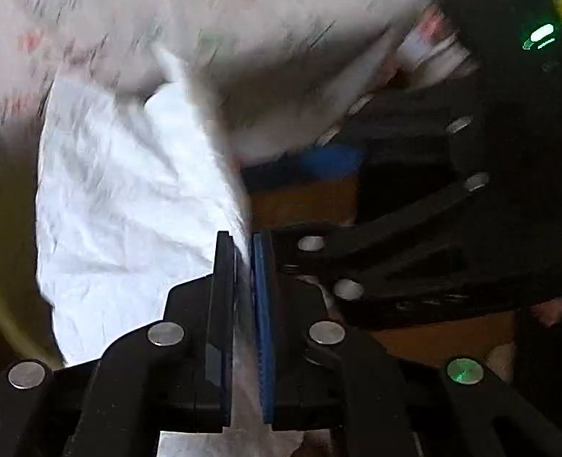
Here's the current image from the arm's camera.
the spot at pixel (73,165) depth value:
0.152 metres
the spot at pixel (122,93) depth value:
0.184 metres
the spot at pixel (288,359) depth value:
0.082 metres
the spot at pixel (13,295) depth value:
0.306 metres
